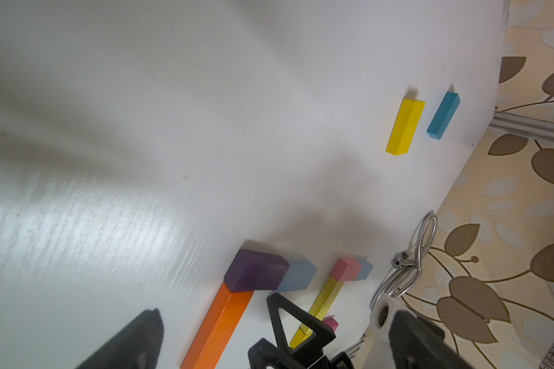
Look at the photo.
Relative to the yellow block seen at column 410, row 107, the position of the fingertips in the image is lower.
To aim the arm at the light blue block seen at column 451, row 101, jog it 25.3 centimetres to the right and 3.8 centimetres up.
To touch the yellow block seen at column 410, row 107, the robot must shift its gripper 15.1 centimetres to the right, 4.4 centimetres up and 21.6 centimetres forward.
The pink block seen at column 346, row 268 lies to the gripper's right.
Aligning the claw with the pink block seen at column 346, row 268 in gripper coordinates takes 10.0 centimetres to the right and 16.1 centimetres down.
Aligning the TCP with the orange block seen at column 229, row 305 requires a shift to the left.
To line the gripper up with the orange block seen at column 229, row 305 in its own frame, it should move 4.0 centimetres to the left and 8.3 centimetres down.
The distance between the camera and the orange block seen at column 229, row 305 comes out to 19.8 centimetres.
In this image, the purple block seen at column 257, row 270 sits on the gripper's left.
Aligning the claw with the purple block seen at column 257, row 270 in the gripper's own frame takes 1.7 centimetres to the left and 5.9 centimetres down.
